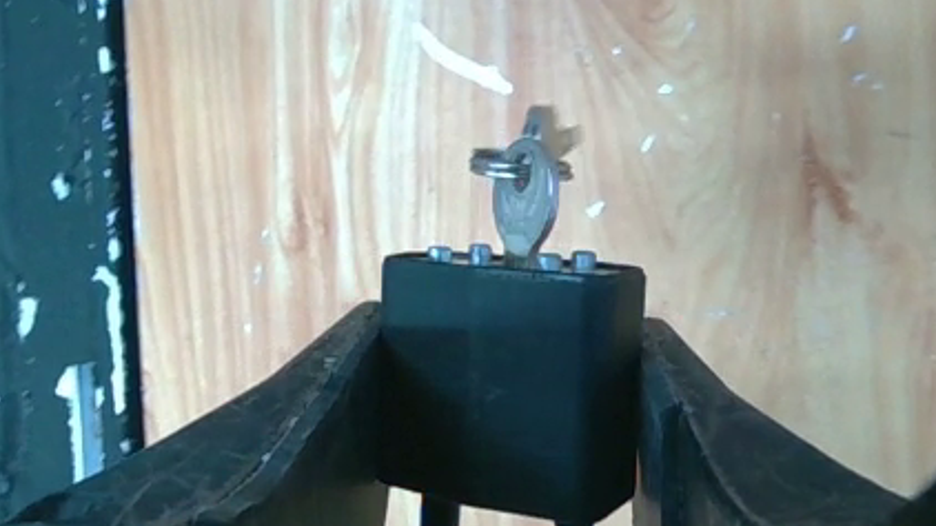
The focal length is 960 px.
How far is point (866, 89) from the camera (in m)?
0.224
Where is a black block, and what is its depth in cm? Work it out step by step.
Pixel: (509, 342)
Endpoints: (501, 509), (515, 270)
Span in pixels = √((515 - 501)² + (509 - 270)²) = 239 px
Physical span ≈ 3.0 cm
Depth = focal length · physical span / span in pixels = 960 · 3.0 / 239 = 12.1 cm
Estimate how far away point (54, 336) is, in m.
0.302
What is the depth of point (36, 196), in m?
0.302
